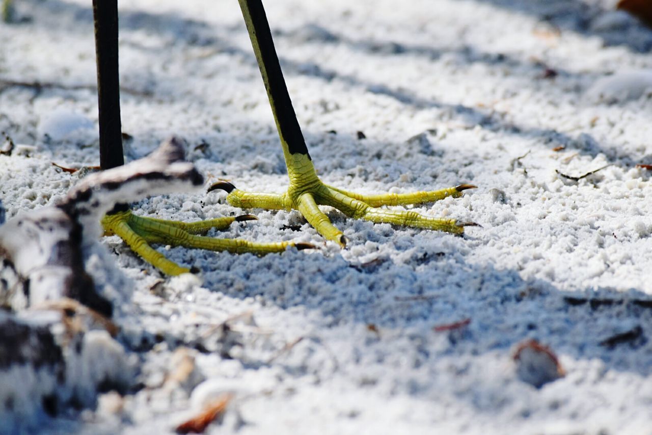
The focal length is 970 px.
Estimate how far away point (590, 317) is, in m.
0.378
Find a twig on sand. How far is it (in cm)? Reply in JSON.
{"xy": [581, 176], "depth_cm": 49.6}
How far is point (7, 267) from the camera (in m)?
0.372
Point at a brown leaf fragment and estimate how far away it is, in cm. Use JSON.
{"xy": [206, 416], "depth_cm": 33.3}
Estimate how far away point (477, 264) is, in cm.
41.5
